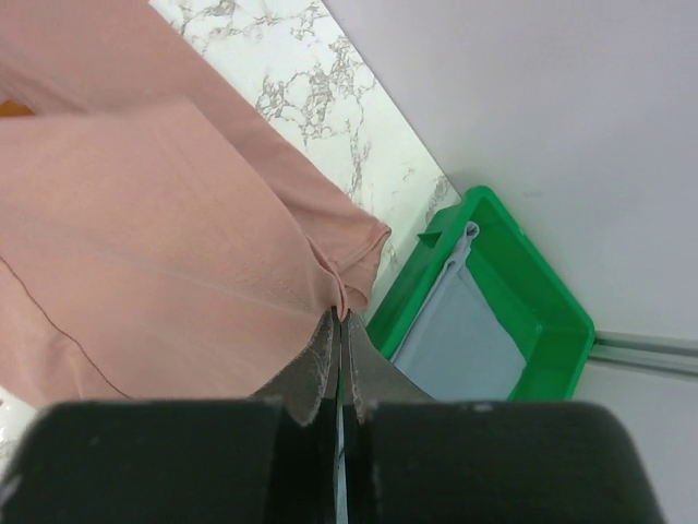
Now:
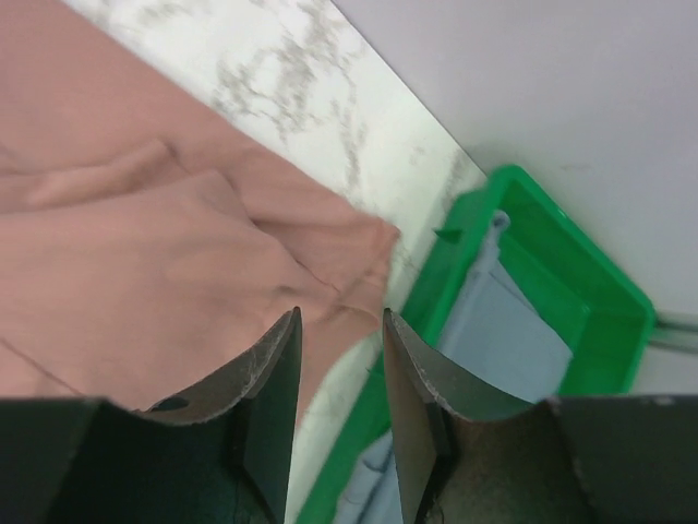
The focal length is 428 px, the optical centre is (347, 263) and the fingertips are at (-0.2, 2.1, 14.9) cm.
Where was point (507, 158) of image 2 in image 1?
[480, 183]
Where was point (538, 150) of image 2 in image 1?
[504, 177]
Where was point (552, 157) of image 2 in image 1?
[515, 184]
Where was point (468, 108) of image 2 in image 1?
[452, 140]
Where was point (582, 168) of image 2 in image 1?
[539, 194]
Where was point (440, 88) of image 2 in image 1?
[431, 122]
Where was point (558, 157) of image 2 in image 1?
[520, 185]
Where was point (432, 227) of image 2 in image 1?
[415, 233]
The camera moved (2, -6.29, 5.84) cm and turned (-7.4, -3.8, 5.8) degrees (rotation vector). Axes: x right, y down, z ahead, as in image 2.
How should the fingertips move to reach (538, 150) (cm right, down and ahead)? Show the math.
Match in image 1: (504, 177)
Lens distortion: small
Corrected for the turn = (504, 177) rotated by (7.4, 3.8, -5.8) degrees = (531, 96)
Shift in y = 96 - 150 = -54 px
Pixels from centre = 96 - 263 = -167 px
Depth = (focal length * move down - pixels from centre * move ahead) / shift = (428 * (-6.29) - (-167) * 5.84) / (-54) = (-2692.12 - (-975.28)) / (-54) = -1716.84 / (-54) = 31.8 cm
Right of the camera ≈ 14.4 cm
Down from the camera ≈ -8.5 cm
From the fingertips = (right, down, depth) - fingertips = (14.4, -8.5, 31.8) - (-0.2, 2.1, 14.9) = (14.6, -10.6, 16.9) cm
Between the fingers? no
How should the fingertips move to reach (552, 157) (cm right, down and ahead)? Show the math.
Match in image 1: (515, 184)
Lens distortion: small
Corrected for the turn = (515, 184) rotated by (7.4, 3.8, -5.8) degrees = (543, 102)
Shift in y = 102 - 157 = -55 px
Pixels from centre = 102 - 263 = -161 px
Depth = (focal length * move down - pixels from centre * move ahead) / shift = (428 * (-6.29) - (-161) * 5.84) / (-55) = (-2692.12 - (-940.24)) / (-55) = -1751.88 / (-55) = 31.9 cm
Right of the camera ≈ 15.4 cm
Down from the camera ≈ -7.9 cm
From the fingertips = (right, down, depth) - fingertips = (15.4, -7.9, 31.9) - (-0.2, 2.1, 14.9) = (15.6, -10.0, 17.0) cm
Between the fingers? no
